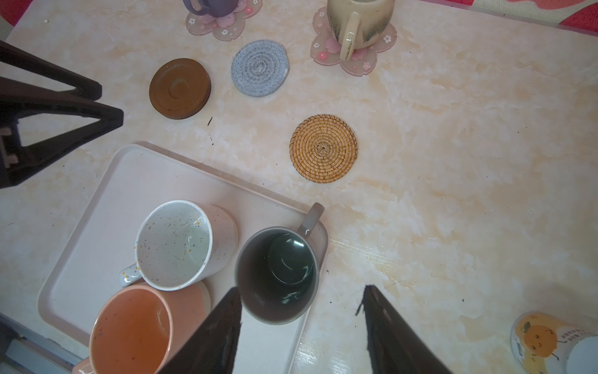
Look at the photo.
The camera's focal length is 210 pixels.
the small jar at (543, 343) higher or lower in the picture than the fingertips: lower
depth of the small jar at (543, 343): 23.4 cm
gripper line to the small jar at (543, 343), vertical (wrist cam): 17.3 cm down
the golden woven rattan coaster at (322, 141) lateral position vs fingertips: 3.8 cm right
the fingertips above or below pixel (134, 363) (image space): above
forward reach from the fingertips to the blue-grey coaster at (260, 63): 36.2 cm
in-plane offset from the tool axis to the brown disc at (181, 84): 21.2 cm left; 5.7 cm up
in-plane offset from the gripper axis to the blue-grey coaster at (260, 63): 6.9 cm left; 9.0 cm up
